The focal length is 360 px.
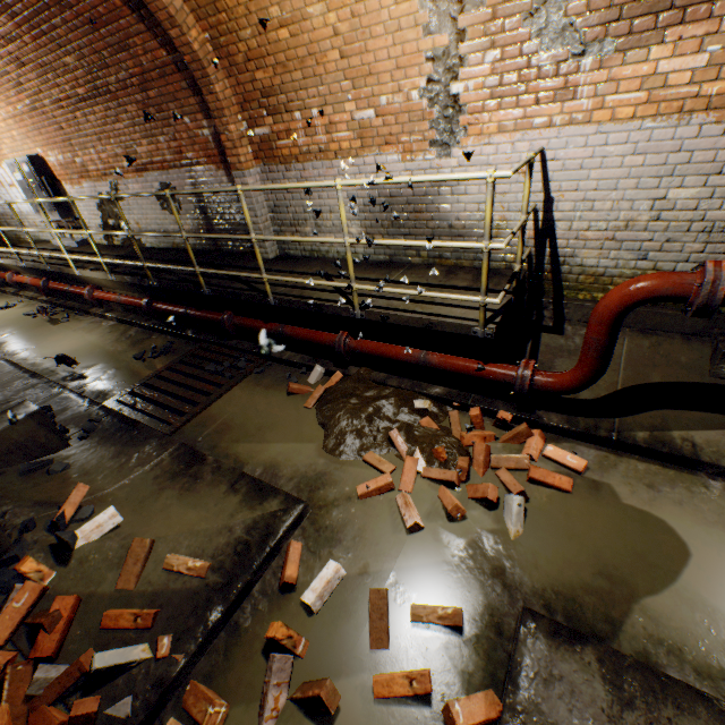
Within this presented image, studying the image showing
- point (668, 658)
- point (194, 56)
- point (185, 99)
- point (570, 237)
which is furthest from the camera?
point (185, 99)

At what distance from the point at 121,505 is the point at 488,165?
470 cm

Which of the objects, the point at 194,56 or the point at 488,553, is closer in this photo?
the point at 488,553

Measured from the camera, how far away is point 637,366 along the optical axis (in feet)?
11.8

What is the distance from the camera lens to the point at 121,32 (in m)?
4.61

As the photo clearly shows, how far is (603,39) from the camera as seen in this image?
9.36ft

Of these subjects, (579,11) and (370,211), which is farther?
(370,211)

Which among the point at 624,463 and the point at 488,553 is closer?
the point at 488,553

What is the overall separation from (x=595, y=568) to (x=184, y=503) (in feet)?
10.2

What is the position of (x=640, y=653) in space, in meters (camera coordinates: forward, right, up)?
(2.02, 1.55, -1.62)

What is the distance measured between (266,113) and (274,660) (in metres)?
5.58

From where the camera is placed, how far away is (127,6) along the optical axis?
4250 millimetres

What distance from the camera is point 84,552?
2568 mm

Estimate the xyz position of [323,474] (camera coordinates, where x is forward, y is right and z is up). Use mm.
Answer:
(3340, -360, -1028)

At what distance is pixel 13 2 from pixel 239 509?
6.96 meters

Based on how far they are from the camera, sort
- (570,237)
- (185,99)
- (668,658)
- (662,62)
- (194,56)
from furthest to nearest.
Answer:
(185,99)
(194,56)
(570,237)
(662,62)
(668,658)

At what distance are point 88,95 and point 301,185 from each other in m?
5.32

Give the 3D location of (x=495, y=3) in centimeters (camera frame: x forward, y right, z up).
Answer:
(300, 110, 297)

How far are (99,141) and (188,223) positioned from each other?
216 cm

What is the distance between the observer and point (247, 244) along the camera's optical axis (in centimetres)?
618

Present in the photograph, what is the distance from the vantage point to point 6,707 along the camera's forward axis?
76.2 inches

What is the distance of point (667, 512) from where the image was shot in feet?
8.70

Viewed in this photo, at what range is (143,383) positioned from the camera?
4.98m
